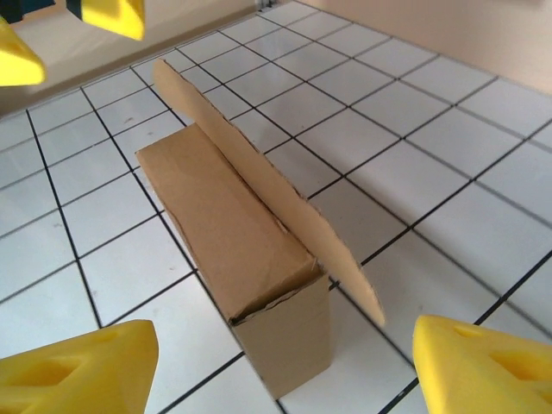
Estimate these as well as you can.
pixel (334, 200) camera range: 38.2 cm
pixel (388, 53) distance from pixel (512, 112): 22.7 cm
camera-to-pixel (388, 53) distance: 57.2 cm
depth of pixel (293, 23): 69.6 cm
